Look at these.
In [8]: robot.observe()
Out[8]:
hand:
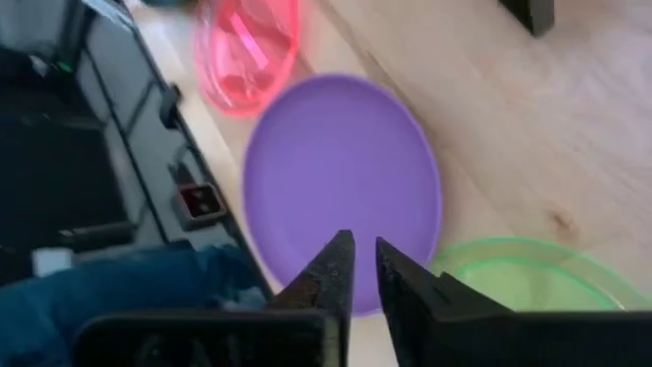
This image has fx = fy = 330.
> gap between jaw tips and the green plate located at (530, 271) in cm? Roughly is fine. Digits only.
16
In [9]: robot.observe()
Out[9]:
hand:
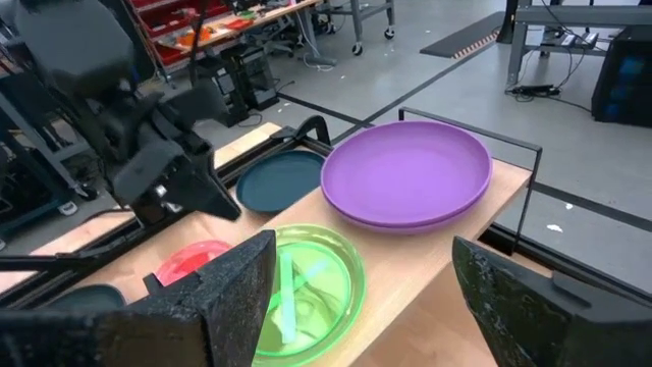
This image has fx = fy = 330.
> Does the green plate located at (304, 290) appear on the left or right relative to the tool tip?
left
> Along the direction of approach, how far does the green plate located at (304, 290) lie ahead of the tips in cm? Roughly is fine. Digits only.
17
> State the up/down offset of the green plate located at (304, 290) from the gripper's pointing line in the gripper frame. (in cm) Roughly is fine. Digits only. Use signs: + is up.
-16
